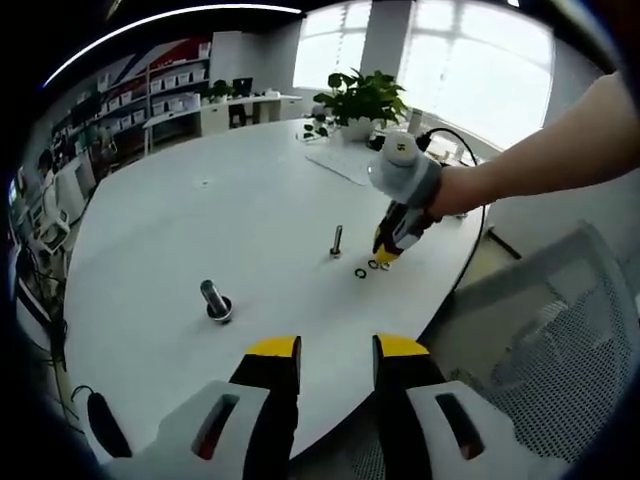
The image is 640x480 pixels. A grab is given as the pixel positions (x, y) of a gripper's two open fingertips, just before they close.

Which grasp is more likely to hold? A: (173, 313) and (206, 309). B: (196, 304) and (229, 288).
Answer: B

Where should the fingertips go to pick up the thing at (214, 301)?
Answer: [[201, 308], [228, 292]]

